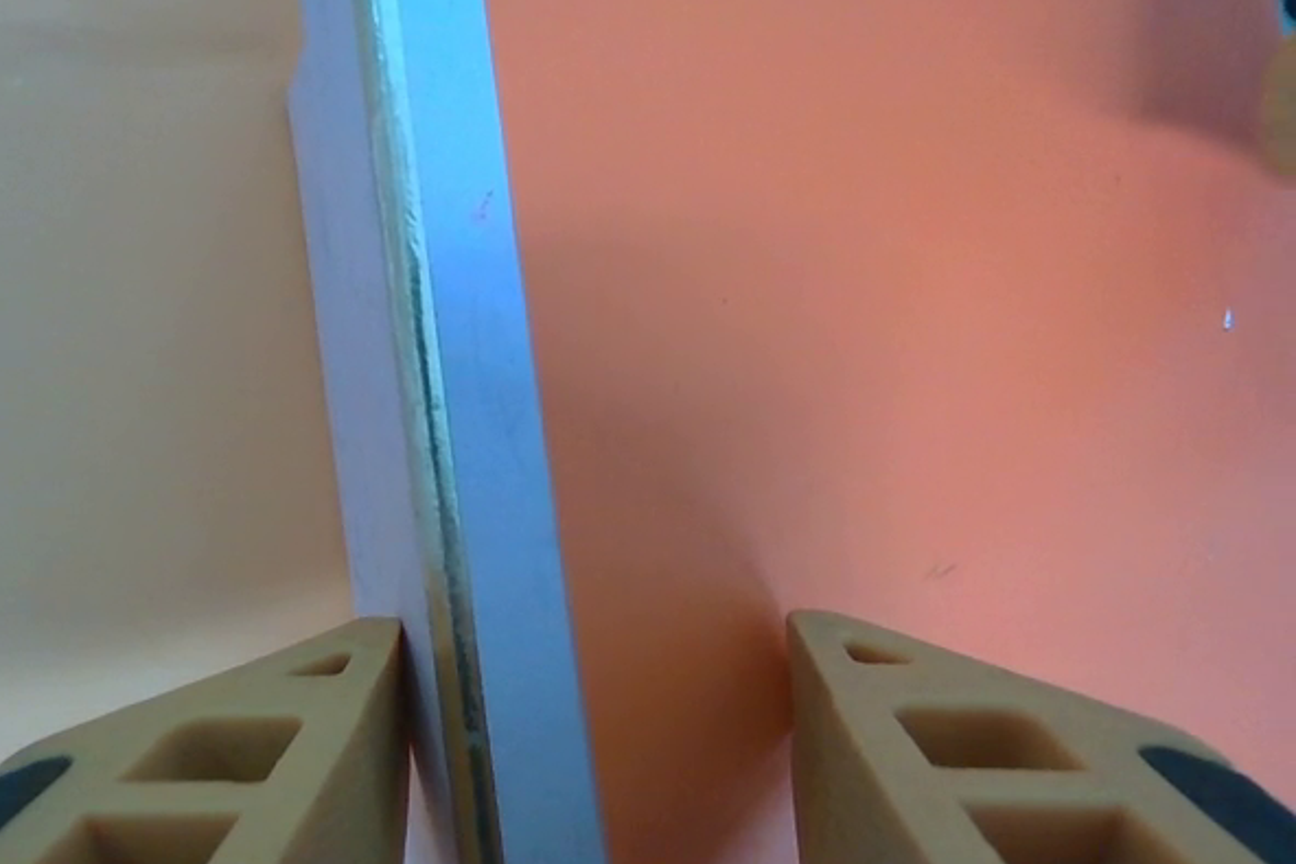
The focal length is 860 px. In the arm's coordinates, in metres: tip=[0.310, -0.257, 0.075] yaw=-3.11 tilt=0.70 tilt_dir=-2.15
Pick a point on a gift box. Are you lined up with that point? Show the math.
Gift box: pixel (445, 375)
Where the gripper would land if lowered straight down: (594, 655)
Offset right in the picture ~ -0.023 m
Offset up in the picture ~ 0.029 m
Picture right, in the arm's axes = (cos(yaw), sin(yaw)) = (cos(-3.11), sin(-3.11)) = (-1.000, -0.032)
Picture up, in the arm's axes = (-sin(yaw), cos(yaw)) = (0.032, -1.000)
Move = offset right * picture right + offset up * picture up = -0.023 * (-1.000, -0.032) + 0.029 * (0.032, -1.000) = (0.024, -0.028) m
Target = tip + move = (0.310, -0.257) + (0.024, -0.028) = (0.334, -0.285) m
Distance to move = sqrt(0.024**2 + (-0.028)**2) = 0.037 m
Lined up (within 0.02 m)? 0.037 >= 0.02, so no
